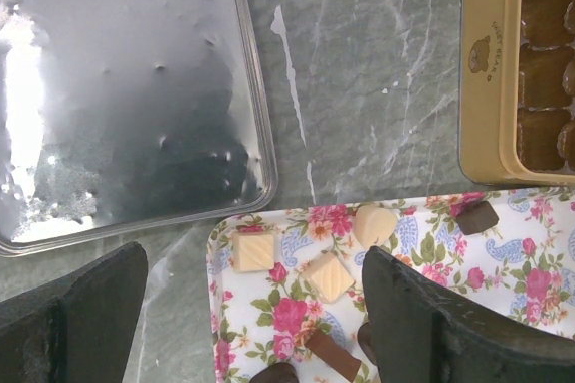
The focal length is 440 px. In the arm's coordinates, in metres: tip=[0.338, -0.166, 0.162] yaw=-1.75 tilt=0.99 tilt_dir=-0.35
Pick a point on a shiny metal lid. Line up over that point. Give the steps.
Shiny metal lid: at (101, 47)
Where the gripper would land: (209, 243)
Error right in the image ≈ -0.073 m
Error up in the image ≈ 0.126 m
Image right, in the arm's axes = (cos(yaw), sin(yaw)) = (cos(-1.75), sin(-1.75)) = (-0.178, -0.984)
Image up, in the arm's axes = (-sin(yaw), cos(yaw)) = (0.984, -0.178)
Move = error right × image right + error up × image up = -0.073 × (-0.178, -0.984) + 0.126 × (0.984, -0.178) = (0.137, 0.049) m
New position = tip + move = (0.338, -0.166) + (0.137, 0.049) = (0.475, -0.117) m
Length of the move = √(0.137² + 0.049²) = 0.145 m
Lined up already (within 0.02 m)? 0.145 ≥ 0.02, so no
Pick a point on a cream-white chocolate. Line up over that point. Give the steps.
Cream-white chocolate: at (329, 278)
Where the gripper would land: (209, 243)
Error right in the image ≈ 0.080 m
Error up in the image ≈ -0.023 m
Image right, in the arm's axes = (cos(yaw), sin(yaw)) = (cos(-1.75), sin(-1.75)) = (-0.178, -0.984)
Image up, in the arm's axes = (-sin(yaw), cos(yaw)) = (0.984, -0.178)
Move = error right × image right + error up × image up = 0.080 × (-0.178, -0.984) + (-0.023) × (0.984, -0.178) = (-0.037, -0.075) m
New position = tip + move = (0.338, -0.166) + (-0.037, -0.075) = (0.301, -0.241) m
Length of the move = √((-0.037)² + (-0.075)²) = 0.084 m
Lined up already (within 0.02 m)? 0.084 ≥ 0.02, so no
